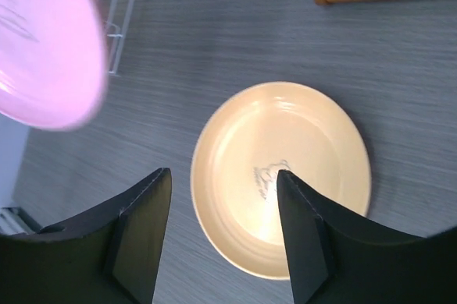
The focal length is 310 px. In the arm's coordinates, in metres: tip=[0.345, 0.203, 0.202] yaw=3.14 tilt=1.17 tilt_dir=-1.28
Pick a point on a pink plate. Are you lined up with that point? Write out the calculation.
Pink plate: at (42, 52)
Spot straight below the gripper: (332, 189)
Error right in the image: about -0.158 m
Error up in the image: about 0.102 m
Image right, in the arm's axes = (cos(yaw), sin(yaw)) = (cos(3.14), sin(3.14)) = (-1.000, 0.002)
Image up, in the arm's axes = (-sin(yaw), cos(yaw)) = (-0.002, -1.000)
Move = error right * image right + error up * image up = -0.158 * (-1.000, 0.002) + 0.102 * (-0.002, -1.000) = (0.158, -0.102) m
New position = tip + move = (0.345, 0.203) + (0.158, -0.102) = (0.503, 0.101) m
Length of the move = sqrt(0.158^2 + (-0.102)^2) = 0.188 m
Lined up (within 0.02 m)? 0.188 >= 0.02, so no
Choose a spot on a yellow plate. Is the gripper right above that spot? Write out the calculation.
Yellow plate: at (280, 125)
Spot straight below the gripper: (332, 189)
Error right in the image: about -0.043 m
Error up in the image: about 0.067 m
Image right, in the arm's axes = (cos(yaw), sin(yaw)) = (cos(3.14), sin(3.14)) = (-1.000, 0.002)
Image up, in the arm's axes = (-sin(yaw), cos(yaw)) = (-0.002, -1.000)
Move = error right * image right + error up * image up = -0.043 * (-1.000, 0.002) + 0.067 * (-0.002, -1.000) = (0.043, -0.067) m
New position = tip + move = (0.345, 0.203) + (0.043, -0.067) = (0.388, 0.136) m
Length of the move = sqrt(0.043^2 + (-0.067)^2) = 0.080 m
Lined up (within 0.02 m)? 0.080 >= 0.02, so no
